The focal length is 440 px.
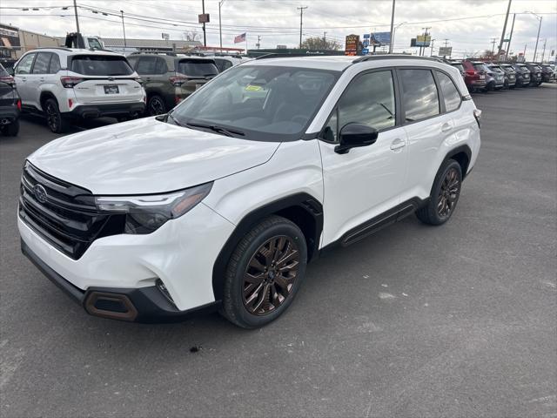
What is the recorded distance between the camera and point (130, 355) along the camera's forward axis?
2.80 meters

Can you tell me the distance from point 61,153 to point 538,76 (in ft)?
126

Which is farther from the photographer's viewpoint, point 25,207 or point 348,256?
point 348,256

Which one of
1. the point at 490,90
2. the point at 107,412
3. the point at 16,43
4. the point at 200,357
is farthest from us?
the point at 16,43

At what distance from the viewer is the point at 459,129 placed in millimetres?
4852

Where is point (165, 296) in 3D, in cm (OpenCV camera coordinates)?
(-63, 49, 246)

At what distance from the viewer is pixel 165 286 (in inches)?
95.2

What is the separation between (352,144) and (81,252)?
1.91 meters

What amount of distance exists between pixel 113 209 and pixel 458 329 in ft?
8.09

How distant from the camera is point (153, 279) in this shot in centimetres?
243

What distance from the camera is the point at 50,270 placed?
8.98 ft

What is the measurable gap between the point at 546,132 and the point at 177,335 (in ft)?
41.8

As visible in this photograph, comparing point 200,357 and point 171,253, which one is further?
point 200,357

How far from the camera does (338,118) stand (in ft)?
10.9

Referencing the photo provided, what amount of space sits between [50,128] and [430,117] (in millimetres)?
8997

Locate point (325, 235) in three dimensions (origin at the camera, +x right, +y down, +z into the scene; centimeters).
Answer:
(36, 20, 333)

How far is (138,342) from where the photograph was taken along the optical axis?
2.93m

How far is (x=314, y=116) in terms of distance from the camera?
10.6 ft

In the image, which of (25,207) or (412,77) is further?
(412,77)

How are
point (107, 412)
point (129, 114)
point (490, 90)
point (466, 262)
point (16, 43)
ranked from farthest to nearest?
1. point (16, 43)
2. point (490, 90)
3. point (129, 114)
4. point (466, 262)
5. point (107, 412)

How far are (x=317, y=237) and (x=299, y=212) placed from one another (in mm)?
241

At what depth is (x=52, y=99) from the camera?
955cm

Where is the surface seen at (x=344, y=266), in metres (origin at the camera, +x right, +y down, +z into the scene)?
(0.61, 0.53, 4.10)
